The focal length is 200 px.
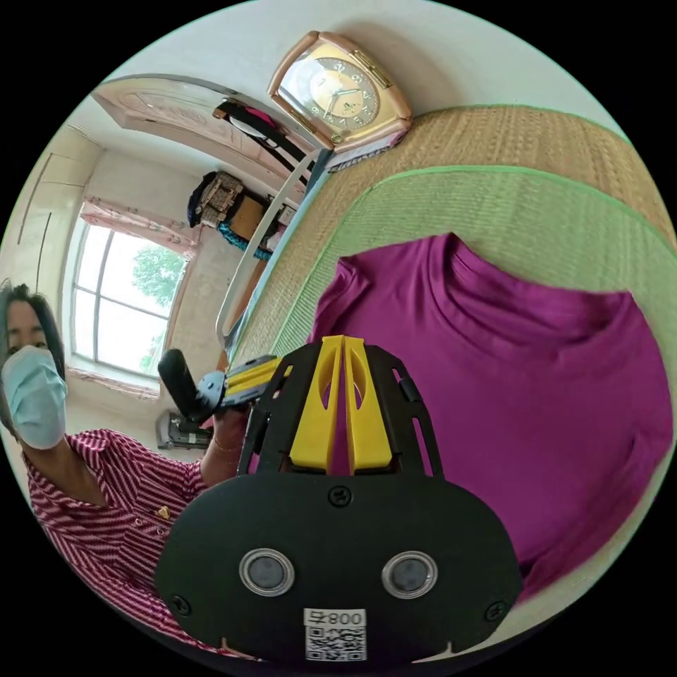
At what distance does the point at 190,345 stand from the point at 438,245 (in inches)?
121.23

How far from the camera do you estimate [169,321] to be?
2.077 metres

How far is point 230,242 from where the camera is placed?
6.040 feet

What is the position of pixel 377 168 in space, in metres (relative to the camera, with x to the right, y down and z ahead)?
(0.093, -0.397, 0.338)

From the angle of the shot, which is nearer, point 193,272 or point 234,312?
point 193,272

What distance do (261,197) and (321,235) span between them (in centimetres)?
167.6

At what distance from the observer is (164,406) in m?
2.452

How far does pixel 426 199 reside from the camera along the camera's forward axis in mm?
229

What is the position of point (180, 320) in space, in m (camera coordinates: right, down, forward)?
(-2.059, -0.312, 2.125)

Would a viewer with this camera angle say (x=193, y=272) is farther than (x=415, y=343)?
Yes

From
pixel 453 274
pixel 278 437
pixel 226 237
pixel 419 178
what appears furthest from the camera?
pixel 226 237

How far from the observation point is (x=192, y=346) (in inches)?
93.79

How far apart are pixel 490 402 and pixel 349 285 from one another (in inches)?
9.06

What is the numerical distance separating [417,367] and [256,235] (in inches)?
27.23

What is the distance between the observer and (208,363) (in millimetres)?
2633

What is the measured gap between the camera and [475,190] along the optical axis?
0.168 meters

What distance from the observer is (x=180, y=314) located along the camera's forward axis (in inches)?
82.12

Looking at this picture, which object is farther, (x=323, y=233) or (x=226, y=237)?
(x=226, y=237)

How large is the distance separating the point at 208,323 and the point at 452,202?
286.5cm

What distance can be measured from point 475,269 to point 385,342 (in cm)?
12.6

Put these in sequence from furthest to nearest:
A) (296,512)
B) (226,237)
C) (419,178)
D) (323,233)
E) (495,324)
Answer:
(226,237), (323,233), (419,178), (495,324), (296,512)

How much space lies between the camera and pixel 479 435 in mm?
129

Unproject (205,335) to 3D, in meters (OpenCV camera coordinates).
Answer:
(-1.824, -0.124, 2.413)
